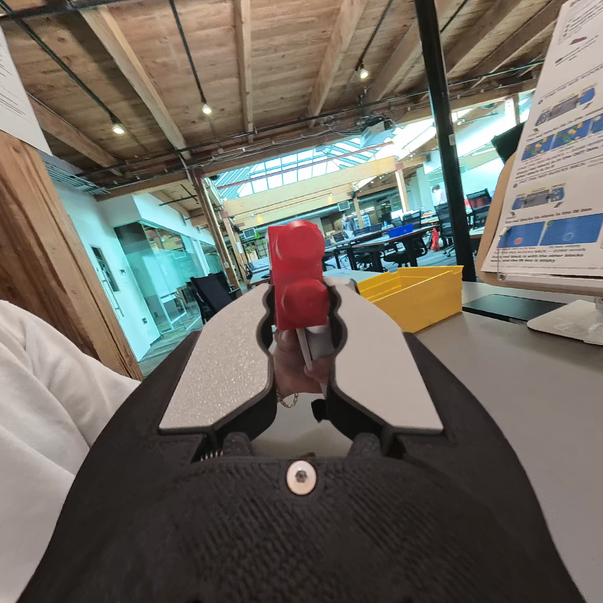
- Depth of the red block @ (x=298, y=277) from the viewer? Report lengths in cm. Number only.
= 14.6
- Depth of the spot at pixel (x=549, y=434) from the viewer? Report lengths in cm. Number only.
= 24.5
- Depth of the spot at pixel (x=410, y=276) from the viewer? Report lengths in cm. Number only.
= 70.2
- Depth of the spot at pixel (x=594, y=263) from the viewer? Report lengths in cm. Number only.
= 30.4
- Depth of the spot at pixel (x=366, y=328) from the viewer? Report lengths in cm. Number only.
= 9.5
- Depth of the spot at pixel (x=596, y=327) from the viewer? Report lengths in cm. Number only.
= 34.9
